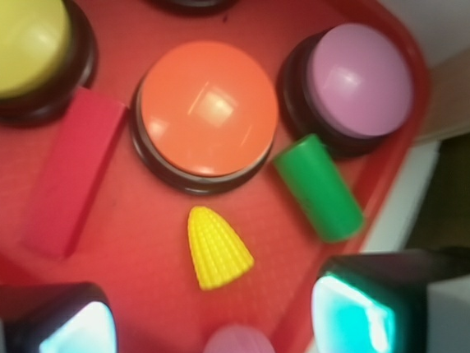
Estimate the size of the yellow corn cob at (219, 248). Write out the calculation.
Physical size ≈ 4.1 cm
Opposite edges: (208, 209), (229, 282)
Size in pixels = sqrt((229 - 208)^2 + (282 - 209)^2) = 76 px
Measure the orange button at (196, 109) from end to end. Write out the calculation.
Physical size ≈ 7.1 cm
Opposite edges: (140, 109), (277, 109)
Size in pixels = 277 - 140 = 137 px
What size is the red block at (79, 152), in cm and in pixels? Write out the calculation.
Physical size ≈ 9.1 cm
Opposite edges: (41, 252), (102, 96)
Size in pixels = sqrt((102 - 41)^2 + (252 - 96)^2) = 168 px
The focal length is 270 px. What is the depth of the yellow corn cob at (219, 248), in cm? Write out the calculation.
Depth = focal length * physical size / size in pixels = 270 * 4.1 / 76 = 14.6 cm
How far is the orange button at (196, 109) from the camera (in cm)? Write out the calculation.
Depth = focal length * physical size / size in pixels = 270 * 7.1 / 137 = 14.0 cm
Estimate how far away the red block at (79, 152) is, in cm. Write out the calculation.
Depth = focal length * physical size / size in pixels = 270 * 9.1 / 168 = 14.6 cm
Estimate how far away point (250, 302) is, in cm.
17.4
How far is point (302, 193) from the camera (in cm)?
16.1
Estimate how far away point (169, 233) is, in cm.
16.5
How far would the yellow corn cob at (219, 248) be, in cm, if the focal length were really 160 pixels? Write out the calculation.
Depth = focal length * physical size / size in pixels = 160 * 4.1 / 76 = 8.6 cm
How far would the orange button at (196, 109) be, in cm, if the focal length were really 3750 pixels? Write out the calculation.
Depth = focal length * physical size / size in pixels = 3750 * 7.1 / 137 = 194.3 cm
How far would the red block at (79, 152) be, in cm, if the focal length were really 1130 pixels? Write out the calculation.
Depth = focal length * physical size / size in pixels = 1130 * 9.1 / 168 = 61.2 cm
